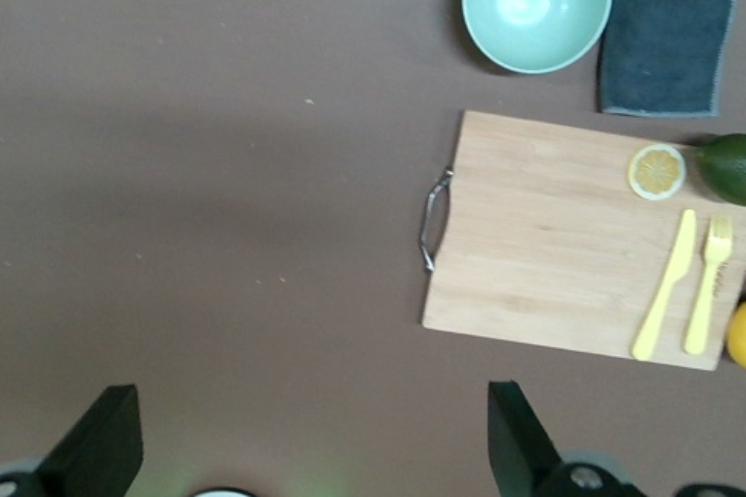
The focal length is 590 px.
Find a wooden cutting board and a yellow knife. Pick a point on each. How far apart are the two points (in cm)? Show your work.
Wooden cutting board: pixel (554, 254), depth ≈ 61.9 cm
Yellow knife: pixel (682, 250), depth ≈ 61.6 cm
Gap in the image plane ≈ 13.4 cm
Depth gap = 61.9 - 61.6 = 0.3 cm
Distance = √(gap in the image plane² + depth gap²) = √(13.4² + 0.3²) = 13.4 cm
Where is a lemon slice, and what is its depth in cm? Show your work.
Pixel: (655, 175)
Opposite edges: (629, 172), (685, 172)
Span in pixels = 685 - 629 = 56 px
True span ≈ 5.7 cm
Depth = focal length × true span / span in pixels = 590 × 5.7 / 56 = 60.1 cm
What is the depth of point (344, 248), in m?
0.63
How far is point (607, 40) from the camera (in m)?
0.58
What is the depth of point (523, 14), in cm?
57.1
